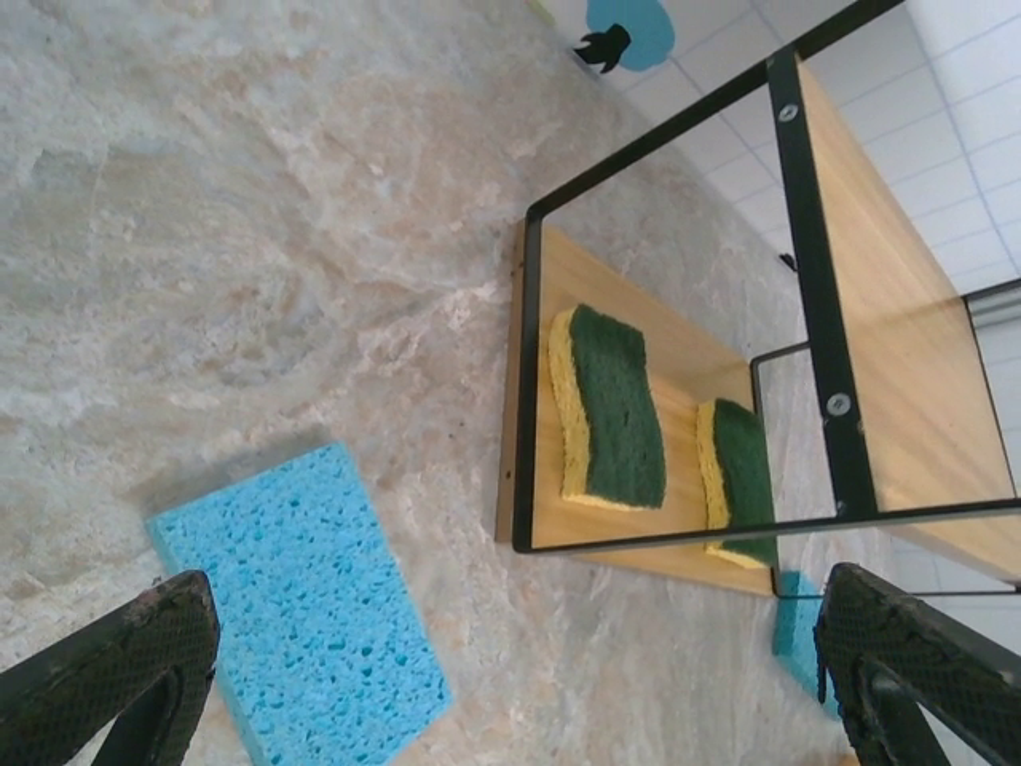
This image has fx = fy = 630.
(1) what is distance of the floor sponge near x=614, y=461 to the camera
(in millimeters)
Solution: 343 mm
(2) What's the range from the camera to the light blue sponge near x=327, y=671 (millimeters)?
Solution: 227 mm
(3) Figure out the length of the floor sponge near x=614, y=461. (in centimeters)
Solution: 11.3 cm
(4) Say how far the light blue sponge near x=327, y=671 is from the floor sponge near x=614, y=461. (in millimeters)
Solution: 181 mm
